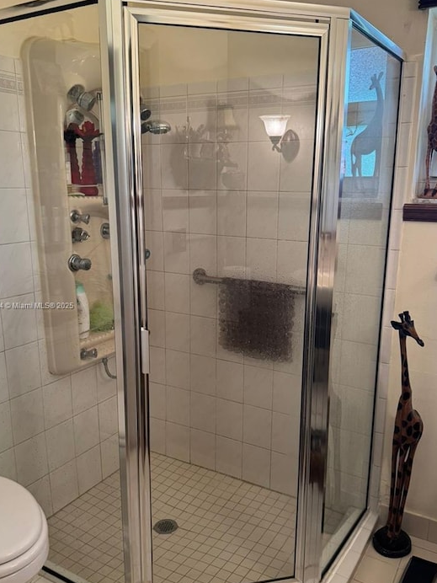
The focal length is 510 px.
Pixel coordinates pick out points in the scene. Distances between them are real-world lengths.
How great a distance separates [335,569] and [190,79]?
5.96 ft

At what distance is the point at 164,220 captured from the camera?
1740mm

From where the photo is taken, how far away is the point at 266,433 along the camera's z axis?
2.07m

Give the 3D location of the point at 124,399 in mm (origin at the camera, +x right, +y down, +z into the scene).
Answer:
(-276, 317, 1498)

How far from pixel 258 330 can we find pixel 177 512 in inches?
29.7

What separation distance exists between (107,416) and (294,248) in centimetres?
83

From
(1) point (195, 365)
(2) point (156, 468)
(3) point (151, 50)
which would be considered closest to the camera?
(3) point (151, 50)

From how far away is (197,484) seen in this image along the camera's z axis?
2.11m

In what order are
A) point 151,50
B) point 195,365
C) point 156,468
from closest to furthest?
1. point 151,50
2. point 156,468
3. point 195,365

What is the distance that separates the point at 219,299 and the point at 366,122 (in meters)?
0.82

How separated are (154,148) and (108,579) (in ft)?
4.63

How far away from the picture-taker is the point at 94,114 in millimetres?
1431

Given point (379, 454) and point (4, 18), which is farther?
point (379, 454)

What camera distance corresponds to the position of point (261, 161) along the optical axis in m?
1.84

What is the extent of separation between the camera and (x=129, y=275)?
55.5 inches

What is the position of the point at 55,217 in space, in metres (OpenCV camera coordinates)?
(-0.57, -0.26, 1.80)

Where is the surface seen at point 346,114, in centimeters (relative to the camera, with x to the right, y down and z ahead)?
(37, -52, 149)

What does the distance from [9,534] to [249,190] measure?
1338 millimetres

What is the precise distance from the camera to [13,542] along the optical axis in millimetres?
1365

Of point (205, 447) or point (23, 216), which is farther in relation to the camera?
point (205, 447)

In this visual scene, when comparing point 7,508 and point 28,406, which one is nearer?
point 7,508

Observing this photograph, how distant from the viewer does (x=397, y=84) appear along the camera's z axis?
1.84m

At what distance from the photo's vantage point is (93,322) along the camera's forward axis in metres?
1.69
